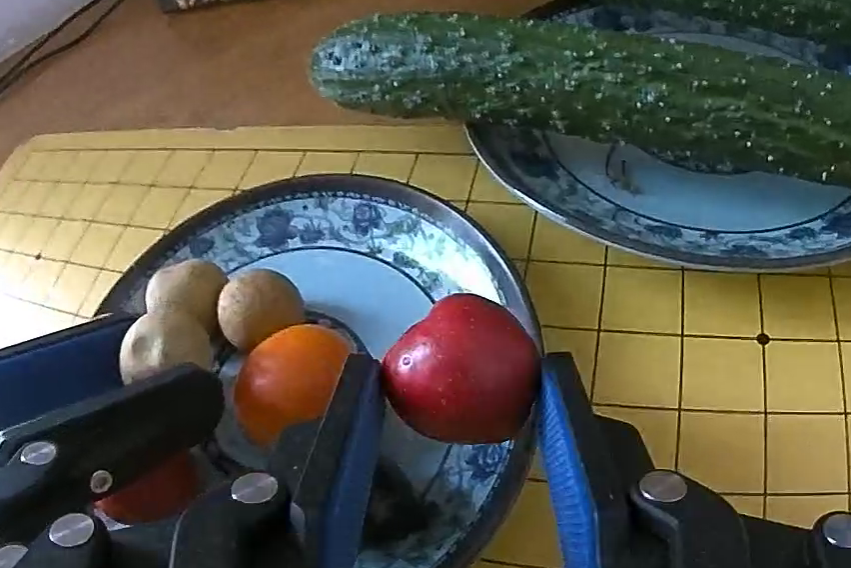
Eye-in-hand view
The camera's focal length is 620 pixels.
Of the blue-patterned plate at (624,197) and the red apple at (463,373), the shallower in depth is the red apple.
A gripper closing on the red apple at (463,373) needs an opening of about 1.1 inches.
